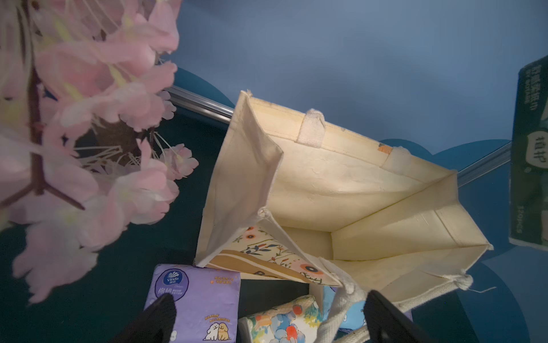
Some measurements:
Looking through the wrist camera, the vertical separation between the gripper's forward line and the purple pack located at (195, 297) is 18.6 centimetres down.
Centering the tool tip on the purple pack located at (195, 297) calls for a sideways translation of 11.1 centimetres to the left.
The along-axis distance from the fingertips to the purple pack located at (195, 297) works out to 11.4 centimetres.
